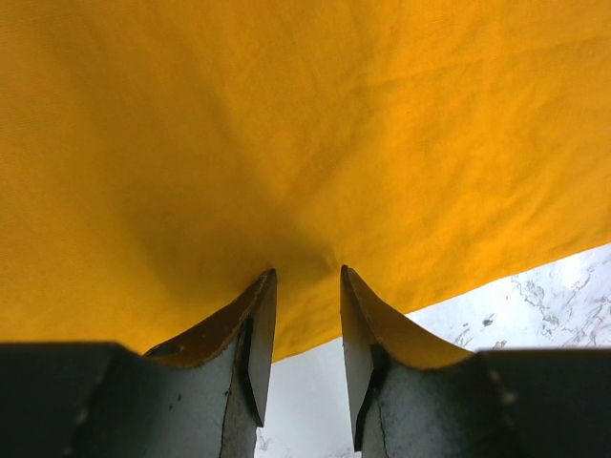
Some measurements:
Input: In this picture, how far from the camera is the point at (204, 323)? (Unit: m) Return JSON.
Output: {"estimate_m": 0.091}
Input: How far from the camera would you say the point at (497, 82) is? (Unit: m) Return JSON.
Output: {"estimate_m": 0.135}
Input: What's the distance to the point at (419, 333) from the camera position? (Unit: m) Return JSON.
Output: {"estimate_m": 0.084}
Input: How far does the camera sit from the point at (245, 135)? (Unit: m) Return JSON.
Output: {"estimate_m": 0.120}
Input: What's the extra depth of the point at (506, 216) beyond the point at (277, 221)? (Unit: m) Return JSON.
Output: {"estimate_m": 0.029}
Input: Find the depth of the point at (166, 123). (Unit: m) Return JSON.
Output: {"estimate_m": 0.113}
